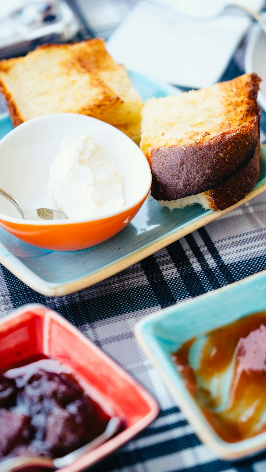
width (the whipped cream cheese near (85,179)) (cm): 4.3
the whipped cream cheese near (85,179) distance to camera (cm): 35.1
